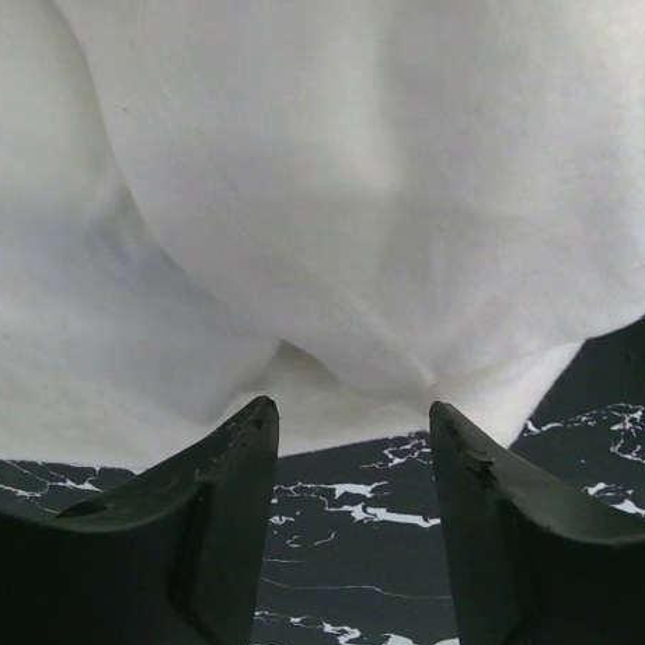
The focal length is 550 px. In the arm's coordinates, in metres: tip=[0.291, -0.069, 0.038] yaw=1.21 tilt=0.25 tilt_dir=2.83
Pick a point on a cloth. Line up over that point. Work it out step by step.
Cloth: at (366, 211)
Where the gripper would land: (357, 385)
Gap right in the image: about 0.001 m
Gap up in the image: about 0.054 m
Image right, in the arm's axes = (cos(yaw), sin(yaw)) = (cos(1.21), sin(1.21)) = (0.353, 0.936)
Image up, in the arm's axes = (-sin(yaw), cos(yaw)) = (-0.936, 0.353)
Move = gap right * image right + gap up * image up = 0.001 * (0.353, 0.936) + 0.054 * (-0.936, 0.353) = (-0.050, 0.020) m
Target = tip + move = (0.291, -0.069) + (-0.050, 0.020) = (0.241, -0.049) m
Length of the move = sqrt((-0.050)^2 + 0.020^2) = 0.054 m
Lined up already (within 0.02 m)? 0.054 >= 0.02, so no
